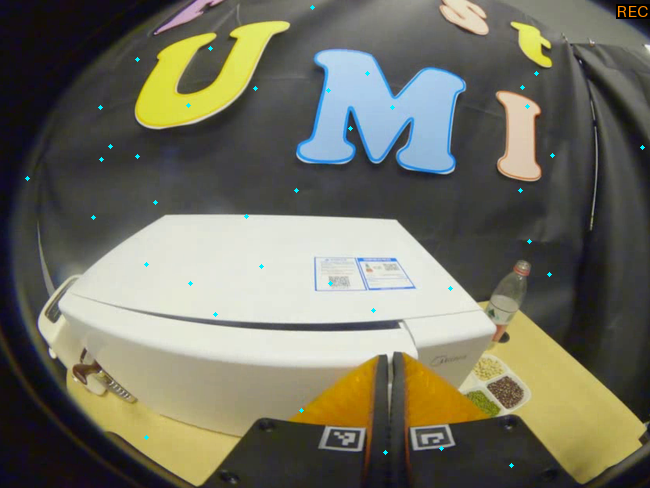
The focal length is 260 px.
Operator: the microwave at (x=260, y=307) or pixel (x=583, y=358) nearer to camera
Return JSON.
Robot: {"result": "microwave at (x=260, y=307)"}
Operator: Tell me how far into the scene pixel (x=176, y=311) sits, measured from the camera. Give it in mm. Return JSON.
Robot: {"result_mm": 160}
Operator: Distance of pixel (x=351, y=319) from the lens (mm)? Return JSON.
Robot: {"result_mm": 168}
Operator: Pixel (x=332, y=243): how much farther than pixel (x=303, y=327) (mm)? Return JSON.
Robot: {"result_mm": 129}
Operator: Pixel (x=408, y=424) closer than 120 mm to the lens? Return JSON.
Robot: {"result": true}
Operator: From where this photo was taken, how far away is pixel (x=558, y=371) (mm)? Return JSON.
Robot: {"result_mm": 285}
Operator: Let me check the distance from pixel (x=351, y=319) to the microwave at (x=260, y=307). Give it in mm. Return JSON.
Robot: {"result_mm": 67}
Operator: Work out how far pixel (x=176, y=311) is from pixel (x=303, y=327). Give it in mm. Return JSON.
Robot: {"result_mm": 100}
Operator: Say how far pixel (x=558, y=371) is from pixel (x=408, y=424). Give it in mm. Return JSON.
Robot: {"result_mm": 554}
